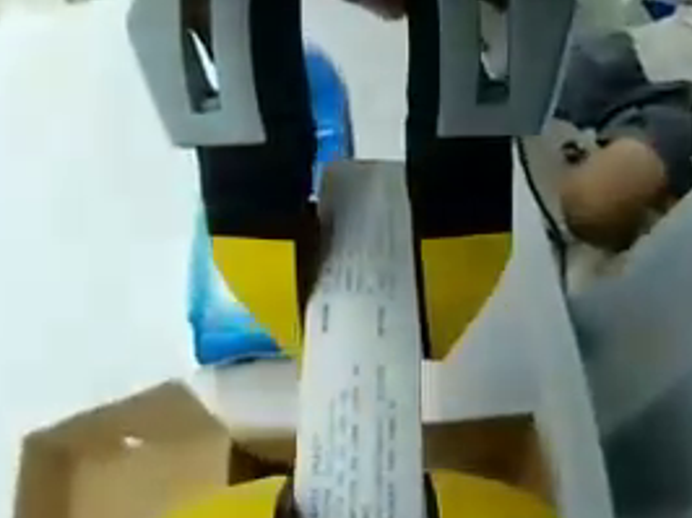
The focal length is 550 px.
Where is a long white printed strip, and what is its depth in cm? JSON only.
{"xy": [357, 475], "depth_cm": 11.2}
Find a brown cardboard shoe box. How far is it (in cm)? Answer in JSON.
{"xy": [105, 472], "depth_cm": 29.0}
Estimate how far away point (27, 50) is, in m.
0.615
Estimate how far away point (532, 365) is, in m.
0.363
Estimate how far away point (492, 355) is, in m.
0.369
